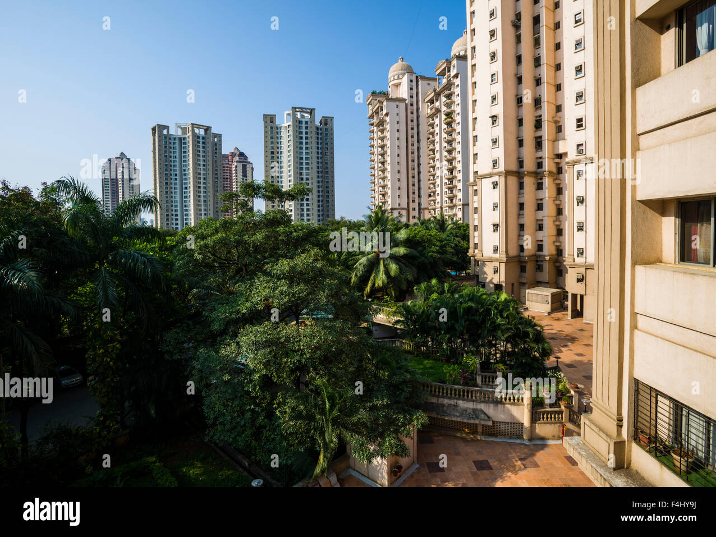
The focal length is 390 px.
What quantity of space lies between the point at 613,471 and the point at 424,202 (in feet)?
246

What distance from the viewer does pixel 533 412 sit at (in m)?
15.1

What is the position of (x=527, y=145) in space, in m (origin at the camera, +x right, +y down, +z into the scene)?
(16.35, -11.91, 37.30)

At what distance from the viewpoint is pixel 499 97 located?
123 ft

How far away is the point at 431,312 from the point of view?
2101 cm

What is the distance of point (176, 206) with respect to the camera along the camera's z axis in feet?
225

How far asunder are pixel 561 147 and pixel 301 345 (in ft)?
113

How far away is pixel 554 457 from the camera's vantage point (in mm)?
13560

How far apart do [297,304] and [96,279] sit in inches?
243

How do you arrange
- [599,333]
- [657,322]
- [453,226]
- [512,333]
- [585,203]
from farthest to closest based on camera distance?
[453,226] > [585,203] > [512,333] > [599,333] > [657,322]

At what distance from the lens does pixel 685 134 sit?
219 inches

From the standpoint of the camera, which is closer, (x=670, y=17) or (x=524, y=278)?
(x=670, y=17)

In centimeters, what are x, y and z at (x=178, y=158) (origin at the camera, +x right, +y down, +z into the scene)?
(-3153, -1934, 6828)

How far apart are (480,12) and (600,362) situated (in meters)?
42.1

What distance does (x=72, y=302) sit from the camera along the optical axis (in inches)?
449

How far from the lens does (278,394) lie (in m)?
11.7

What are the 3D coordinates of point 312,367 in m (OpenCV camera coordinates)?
(-1.39, 3.07, 11.96)

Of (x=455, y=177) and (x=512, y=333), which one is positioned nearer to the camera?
(x=512, y=333)

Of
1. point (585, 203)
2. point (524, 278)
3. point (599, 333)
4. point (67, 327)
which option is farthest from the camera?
point (524, 278)

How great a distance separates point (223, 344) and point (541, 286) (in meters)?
34.0

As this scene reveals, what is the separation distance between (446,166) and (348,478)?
6128 centimetres

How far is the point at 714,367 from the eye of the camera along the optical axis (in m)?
5.10

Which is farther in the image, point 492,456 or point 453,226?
point 453,226
